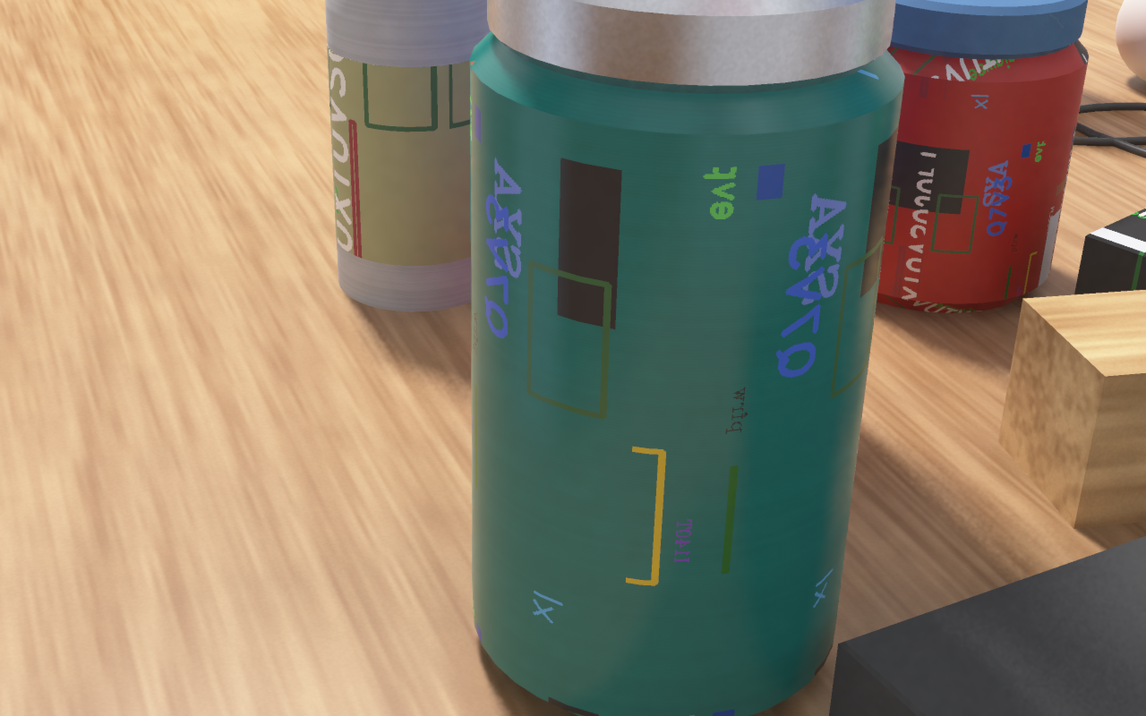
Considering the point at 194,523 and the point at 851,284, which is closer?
the point at 851,284

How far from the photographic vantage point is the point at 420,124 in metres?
0.45

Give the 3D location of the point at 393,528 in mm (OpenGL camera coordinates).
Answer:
(-42, -40, -372)

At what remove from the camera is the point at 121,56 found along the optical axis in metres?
0.69

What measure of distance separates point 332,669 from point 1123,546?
0.17m

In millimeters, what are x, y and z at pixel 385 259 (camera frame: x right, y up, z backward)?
(-55, 29, -468)

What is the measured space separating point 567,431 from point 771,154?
0.204 feet

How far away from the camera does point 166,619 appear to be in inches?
13.36

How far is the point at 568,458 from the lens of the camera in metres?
0.28

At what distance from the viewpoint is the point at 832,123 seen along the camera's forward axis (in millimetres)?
254

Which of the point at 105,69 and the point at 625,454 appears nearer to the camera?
the point at 625,454

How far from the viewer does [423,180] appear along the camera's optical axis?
455 millimetres

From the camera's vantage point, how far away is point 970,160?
0.45 metres

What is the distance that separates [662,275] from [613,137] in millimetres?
24

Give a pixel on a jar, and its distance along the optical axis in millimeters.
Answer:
(979,149), 452 millimeters

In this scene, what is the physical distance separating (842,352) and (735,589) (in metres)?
0.05

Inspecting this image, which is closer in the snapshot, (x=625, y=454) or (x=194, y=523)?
(x=625, y=454)

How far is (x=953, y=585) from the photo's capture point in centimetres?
35.7
